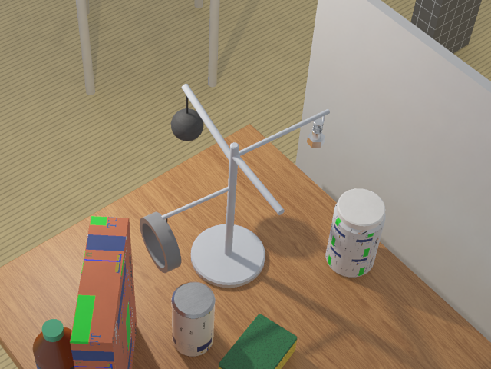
Who's closer to the camera, the box seen at 105,299 or the bolt seen at 316,134?
box
Is the surface at 163,10 located more distant from the camera compared to the surface at 232,192?
yes
is the surface at 67,314 closer than 200 centimeters to the camera
yes
At what distance from the camera does the bottle seen at 53,347 appear? I need it in centimeters. Leave out the unit.
135
Which is further off, the surface at 205,336 or the surface at 301,107?
surface at 301,107
Distance of the surface at 232,355 from the lens? I need it in centimeters. Leave out the unit.
147
Estimate the distance between the camera and the surface at 267,353. I need it in centimeters. Leave out the unit.
148
distance the box seen at 105,299 and the bolt seen at 316,134
I need it in centimeters. Leave out the unit.
47
